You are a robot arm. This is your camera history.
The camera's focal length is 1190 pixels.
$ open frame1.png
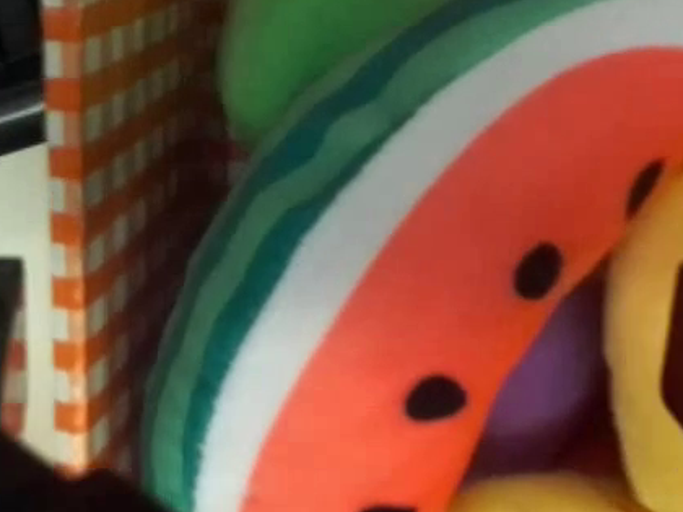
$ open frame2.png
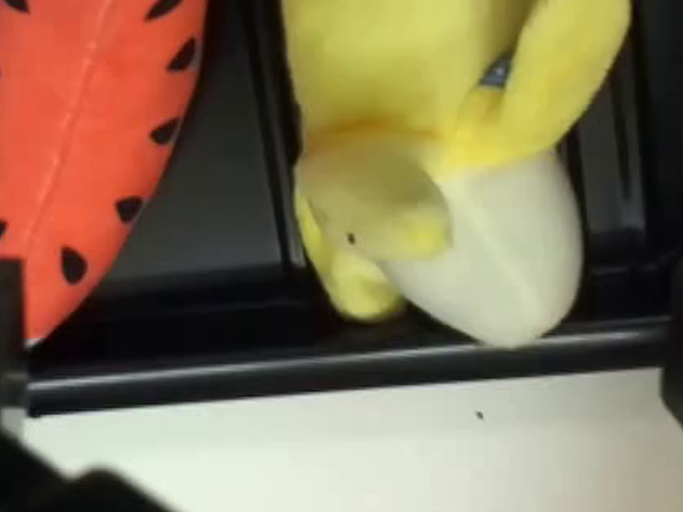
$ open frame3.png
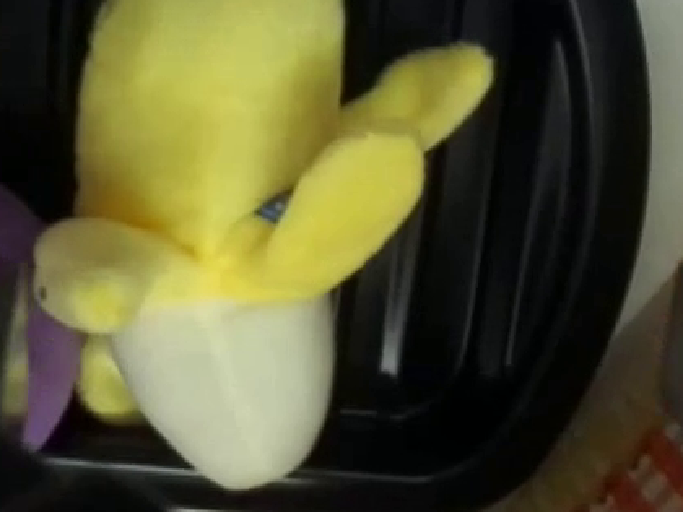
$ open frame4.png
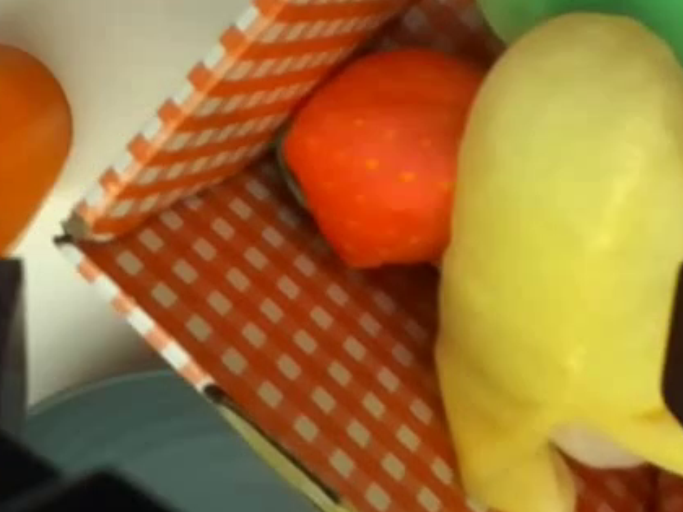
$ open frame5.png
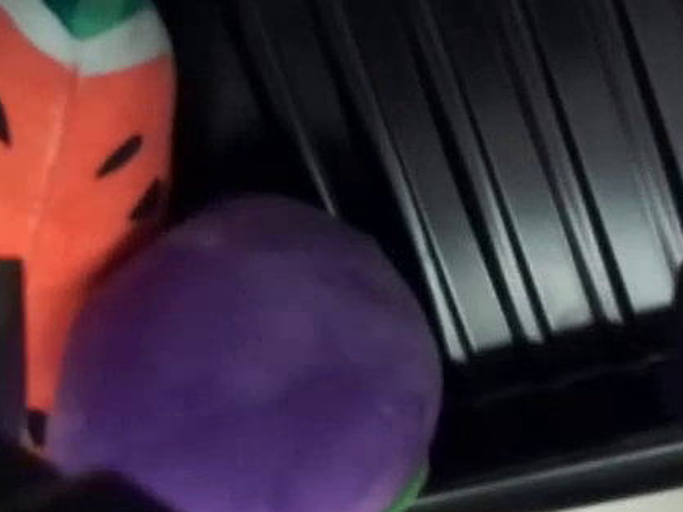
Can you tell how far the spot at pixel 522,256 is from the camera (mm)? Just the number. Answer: 279
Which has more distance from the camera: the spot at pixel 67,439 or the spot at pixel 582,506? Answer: spot at pixel 582,506
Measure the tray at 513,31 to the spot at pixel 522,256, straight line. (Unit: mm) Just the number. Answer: 51
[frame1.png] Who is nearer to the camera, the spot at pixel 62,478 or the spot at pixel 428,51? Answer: spot at pixel 62,478
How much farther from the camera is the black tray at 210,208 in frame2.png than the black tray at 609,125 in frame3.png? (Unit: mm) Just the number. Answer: 61
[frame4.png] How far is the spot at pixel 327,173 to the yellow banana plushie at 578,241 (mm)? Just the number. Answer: 70
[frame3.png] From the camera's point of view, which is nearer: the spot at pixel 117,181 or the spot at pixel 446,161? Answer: spot at pixel 117,181
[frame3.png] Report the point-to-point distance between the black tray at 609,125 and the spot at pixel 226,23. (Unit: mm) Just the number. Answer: 90
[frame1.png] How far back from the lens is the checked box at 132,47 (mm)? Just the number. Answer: 196
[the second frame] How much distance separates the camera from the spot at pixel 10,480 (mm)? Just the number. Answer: 100
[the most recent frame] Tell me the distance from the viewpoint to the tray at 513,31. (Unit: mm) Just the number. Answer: 262
